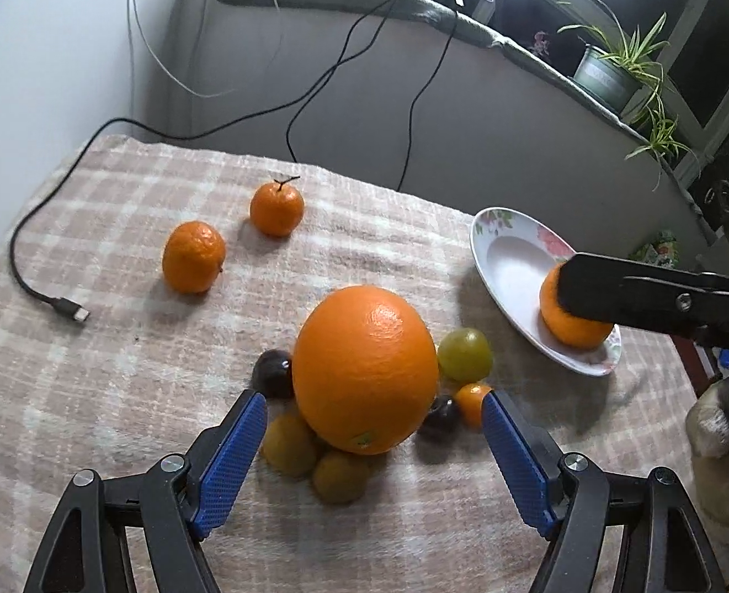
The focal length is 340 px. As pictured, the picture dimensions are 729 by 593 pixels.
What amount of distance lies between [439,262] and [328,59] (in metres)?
0.37

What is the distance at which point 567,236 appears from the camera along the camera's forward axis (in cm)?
72.1

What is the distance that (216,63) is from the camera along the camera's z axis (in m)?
0.39

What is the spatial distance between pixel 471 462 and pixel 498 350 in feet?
0.30

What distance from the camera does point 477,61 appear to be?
0.42 metres

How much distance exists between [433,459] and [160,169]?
0.29 meters

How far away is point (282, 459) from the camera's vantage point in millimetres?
127

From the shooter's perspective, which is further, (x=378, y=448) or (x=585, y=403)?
(x=585, y=403)

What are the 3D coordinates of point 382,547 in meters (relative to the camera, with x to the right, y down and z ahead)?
(0.007, 0.115, 0.125)

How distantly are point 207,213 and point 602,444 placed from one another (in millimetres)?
350

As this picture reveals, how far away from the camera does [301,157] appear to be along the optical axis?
547mm

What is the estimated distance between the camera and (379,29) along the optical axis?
37.8cm

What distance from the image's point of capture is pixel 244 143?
512mm

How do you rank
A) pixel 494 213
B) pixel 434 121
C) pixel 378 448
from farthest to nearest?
pixel 434 121, pixel 494 213, pixel 378 448

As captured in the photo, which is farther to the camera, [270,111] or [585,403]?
[270,111]

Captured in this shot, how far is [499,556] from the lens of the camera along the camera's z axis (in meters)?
0.13

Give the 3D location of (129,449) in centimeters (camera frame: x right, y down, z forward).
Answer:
(-10.4, 6.6, 11.2)
